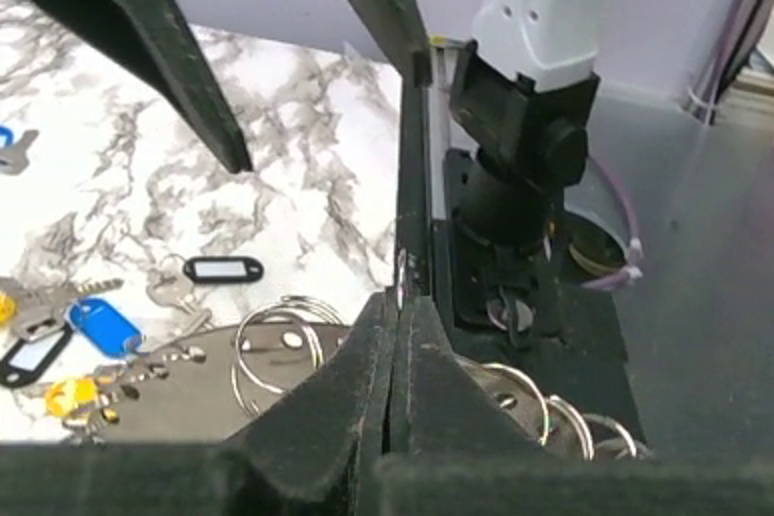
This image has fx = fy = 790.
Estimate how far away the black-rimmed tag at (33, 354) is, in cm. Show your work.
Physical size ≈ 3.6 cm
Edges: (3, 385), (56, 332)
Size in the image = sqrt((56 - 3)^2 + (385 - 332)^2) = 75 px
Distance = focal length * physical size / size in the image = 790 * 3.6 / 75 = 37.9 cm
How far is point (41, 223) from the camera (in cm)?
47.8
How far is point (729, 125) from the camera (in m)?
0.824
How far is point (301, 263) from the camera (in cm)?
50.6
